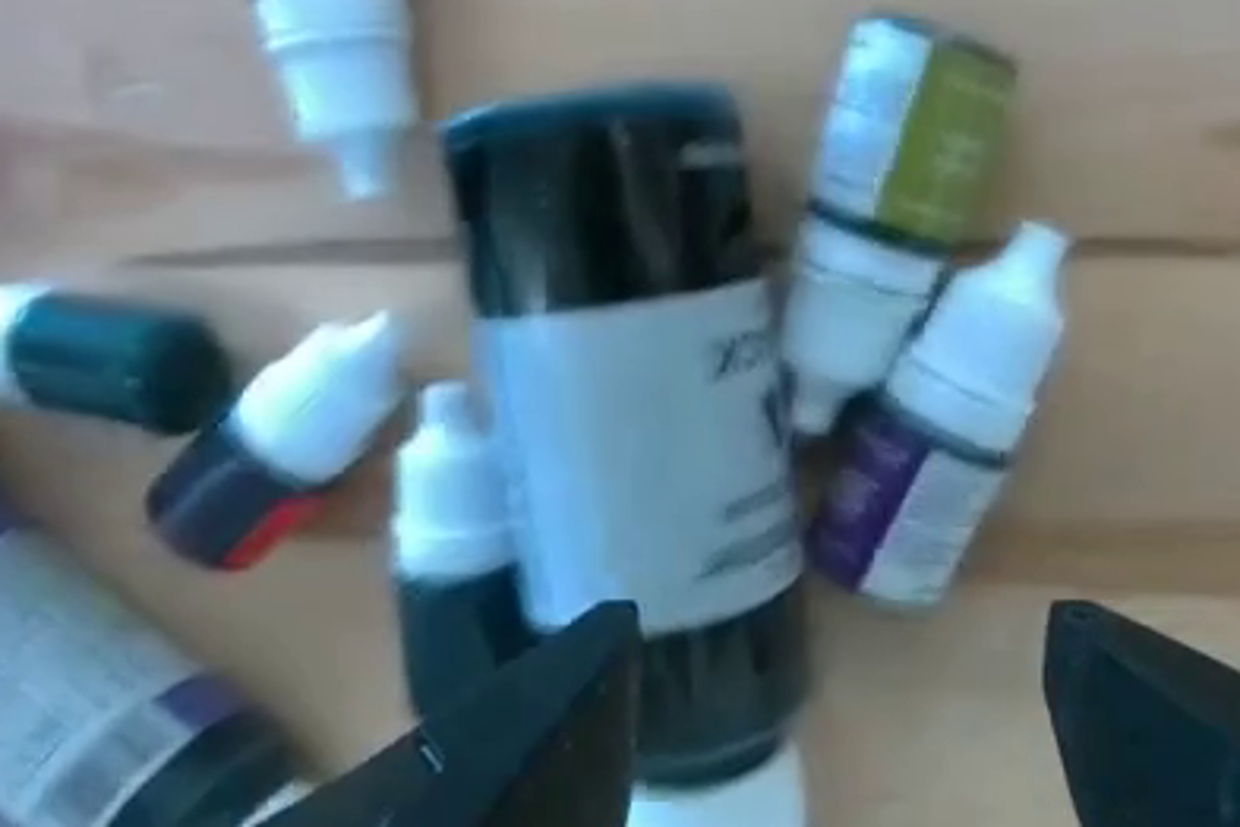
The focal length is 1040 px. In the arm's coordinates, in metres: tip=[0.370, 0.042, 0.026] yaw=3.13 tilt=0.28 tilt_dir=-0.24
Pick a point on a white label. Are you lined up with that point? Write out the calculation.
White label: at (623, 440)
Where the gripper would land: (894, 600)
Error right in the picture: about -0.028 m
Error up in the picture: about 0.022 m
Picture right, in the arm's axes = (cos(yaw), sin(yaw)) = (cos(3.13), sin(3.13)) = (-1.000, 0.012)
Picture up, in the arm's axes = (-sin(yaw), cos(yaw)) = (-0.012, -1.000)
Move = error right * picture right + error up * picture up = -0.028 * (-1.000, 0.012) + 0.022 * (-0.012, -1.000) = (0.028, -0.022) m
Target = tip + move = (0.370, 0.042) + (0.028, -0.022) = (0.398, 0.020) m
Distance to move = sqrt(0.028^2 + (-0.022)^2) = 0.036 m
Lined up (within 0.02 m)? 0.036 >= 0.02, so no
